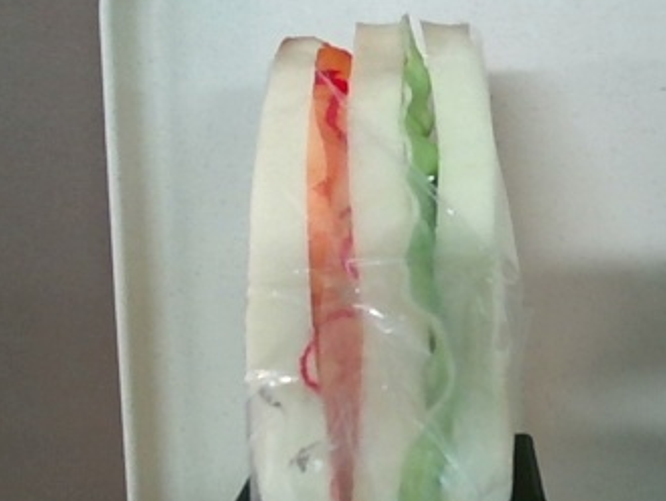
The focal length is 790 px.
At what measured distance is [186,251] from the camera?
24.3 cm

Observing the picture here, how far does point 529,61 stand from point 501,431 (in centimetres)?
12.0

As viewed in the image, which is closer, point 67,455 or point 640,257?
point 640,257

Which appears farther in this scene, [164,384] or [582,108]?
[164,384]

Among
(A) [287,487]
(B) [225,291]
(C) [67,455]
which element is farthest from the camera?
(C) [67,455]

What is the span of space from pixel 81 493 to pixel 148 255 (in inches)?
3.24

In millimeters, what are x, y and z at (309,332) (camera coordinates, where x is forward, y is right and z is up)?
(128, -3, -13)

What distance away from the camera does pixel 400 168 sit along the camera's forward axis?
0.136 metres

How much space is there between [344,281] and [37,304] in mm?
164

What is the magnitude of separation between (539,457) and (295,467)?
0.120m

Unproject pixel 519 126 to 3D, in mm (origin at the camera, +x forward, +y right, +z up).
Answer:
(211, 52, 34)

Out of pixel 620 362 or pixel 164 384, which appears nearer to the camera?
pixel 620 362

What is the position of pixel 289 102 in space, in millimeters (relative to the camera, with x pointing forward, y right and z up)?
(145, -8, 27)

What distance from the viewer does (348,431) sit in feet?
0.406

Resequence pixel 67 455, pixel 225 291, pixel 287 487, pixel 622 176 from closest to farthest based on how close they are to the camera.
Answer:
1. pixel 287 487
2. pixel 622 176
3. pixel 225 291
4. pixel 67 455

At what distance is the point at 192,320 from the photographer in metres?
0.246

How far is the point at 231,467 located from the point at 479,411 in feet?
0.464

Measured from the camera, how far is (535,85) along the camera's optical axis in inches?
8.22

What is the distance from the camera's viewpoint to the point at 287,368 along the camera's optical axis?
12.8cm

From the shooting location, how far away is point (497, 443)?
123mm

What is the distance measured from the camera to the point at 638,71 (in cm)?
20.1

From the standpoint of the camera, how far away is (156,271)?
246 mm

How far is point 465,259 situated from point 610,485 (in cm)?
12.2
